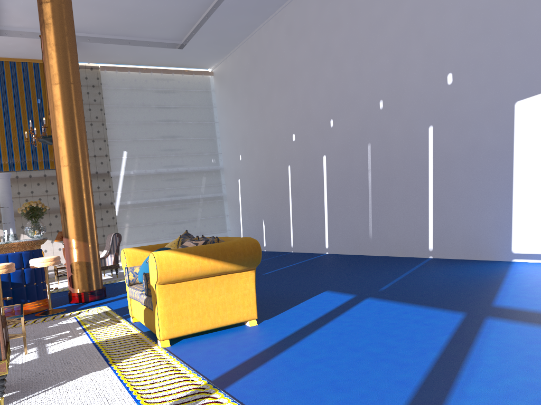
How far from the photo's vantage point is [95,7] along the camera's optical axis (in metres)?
10.5

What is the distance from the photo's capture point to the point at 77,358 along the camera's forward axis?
3.96 meters

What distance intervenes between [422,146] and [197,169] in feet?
27.7

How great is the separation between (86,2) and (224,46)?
398 cm

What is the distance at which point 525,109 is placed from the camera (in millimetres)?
6119

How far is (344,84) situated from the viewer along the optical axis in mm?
9326

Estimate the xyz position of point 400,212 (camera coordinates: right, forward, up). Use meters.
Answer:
(2.12, 8.30, -0.08)

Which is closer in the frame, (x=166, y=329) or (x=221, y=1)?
(x=166, y=329)

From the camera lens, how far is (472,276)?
5.71 meters

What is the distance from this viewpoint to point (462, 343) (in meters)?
3.27

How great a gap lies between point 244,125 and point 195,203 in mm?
2967

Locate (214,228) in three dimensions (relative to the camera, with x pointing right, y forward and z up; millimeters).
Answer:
(-2086, 14736, -666)

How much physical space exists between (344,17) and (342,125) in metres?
2.06

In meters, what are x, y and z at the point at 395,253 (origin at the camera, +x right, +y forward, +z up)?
(2.09, 8.50, -0.83)

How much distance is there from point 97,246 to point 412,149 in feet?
17.6

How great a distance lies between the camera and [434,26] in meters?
7.26

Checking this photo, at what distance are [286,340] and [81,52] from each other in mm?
11427

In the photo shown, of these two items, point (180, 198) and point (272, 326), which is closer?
point (272, 326)

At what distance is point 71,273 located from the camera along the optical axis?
713 centimetres

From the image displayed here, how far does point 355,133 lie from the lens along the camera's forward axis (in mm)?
9169

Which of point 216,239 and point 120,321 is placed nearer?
point 216,239

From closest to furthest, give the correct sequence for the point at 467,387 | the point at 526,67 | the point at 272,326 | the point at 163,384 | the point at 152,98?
1. the point at 467,387
2. the point at 163,384
3. the point at 272,326
4. the point at 526,67
5. the point at 152,98

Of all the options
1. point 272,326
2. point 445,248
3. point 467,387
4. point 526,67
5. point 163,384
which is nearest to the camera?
point 467,387
